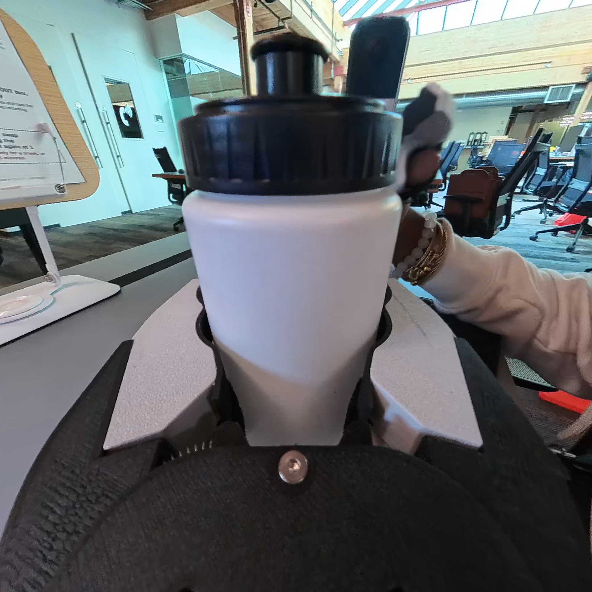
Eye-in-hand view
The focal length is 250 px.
Could you figure out which of point (388,65) and point (320,207) is farther away? -> point (388,65)
What's the camera depth reading for point (448,0)? -> approximately 4.41 m
How far is point (330,133) from me, looking through this camera? -> approximately 0.05 m
